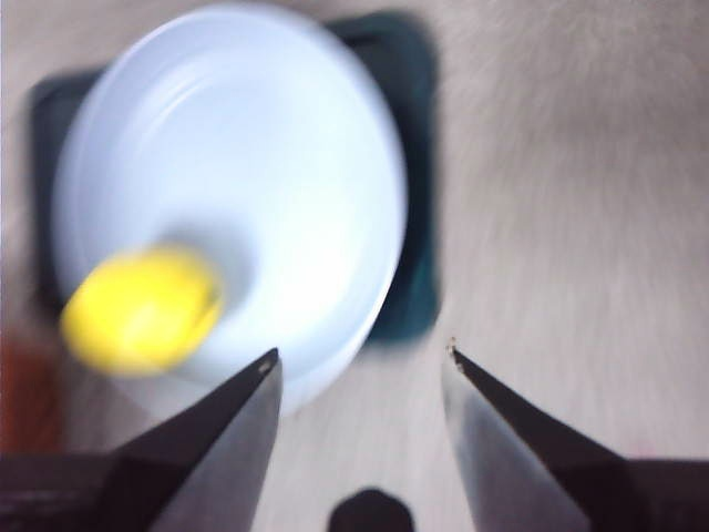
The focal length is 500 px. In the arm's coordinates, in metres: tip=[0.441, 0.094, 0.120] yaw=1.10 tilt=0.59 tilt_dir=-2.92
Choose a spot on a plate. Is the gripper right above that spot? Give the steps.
Plate: pixel (277, 144)
Where the gripper would land: (452, 335)
Offset right in the image ≈ -0.083 m
Offset up in the image ≈ 0.093 m
Image right, in the arm's axes = (cos(yaw), sin(yaw)) = (cos(1.10), sin(1.10)) = (0.454, 0.891)
Image up, in the arm's axes = (-sin(yaw), cos(yaw)) = (-0.891, 0.454)
Move = offset right × image right + offset up × image up = -0.083 × (0.454, 0.891) + 0.093 × (-0.891, 0.454) = (-0.121, -0.032) m
Target = tip + move = (0.441, 0.094) + (-0.121, -0.032) = (0.320, 0.062) m
Distance to move = √((-0.121)² + (-0.032)²) = 0.125 m
Lined up (within 0.02 m)? 0.125 ≥ 0.02, so no
